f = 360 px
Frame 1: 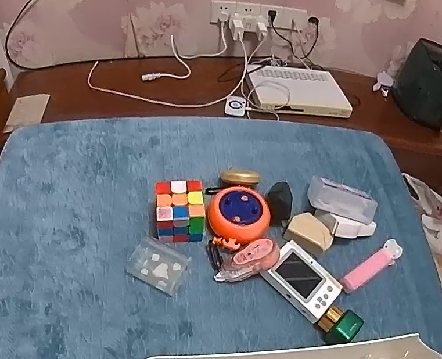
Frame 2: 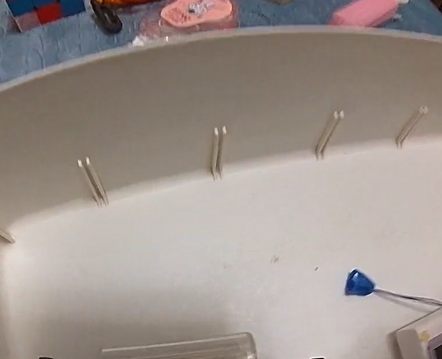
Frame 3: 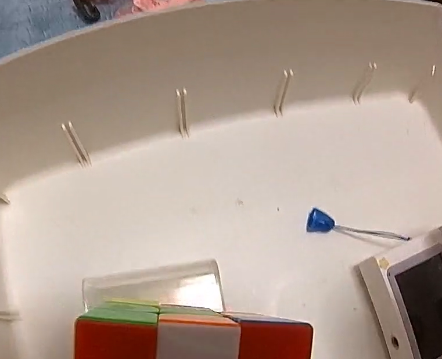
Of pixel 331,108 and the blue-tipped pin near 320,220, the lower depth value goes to the blue-tipped pin near 320,220.
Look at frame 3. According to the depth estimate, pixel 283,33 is 0.161 m from the camera.
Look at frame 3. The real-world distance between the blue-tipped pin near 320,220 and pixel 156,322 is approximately 0.131 m.
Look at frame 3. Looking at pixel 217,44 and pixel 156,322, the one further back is pixel 217,44.
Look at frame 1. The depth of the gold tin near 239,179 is 0.462 m.
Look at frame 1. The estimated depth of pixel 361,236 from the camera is 0.470 m.
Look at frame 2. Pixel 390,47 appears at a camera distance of 0.129 m.
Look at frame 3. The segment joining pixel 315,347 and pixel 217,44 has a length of 0.151 m.
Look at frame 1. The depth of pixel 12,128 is 0.970 m.
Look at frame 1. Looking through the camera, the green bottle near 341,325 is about 0.348 m away.
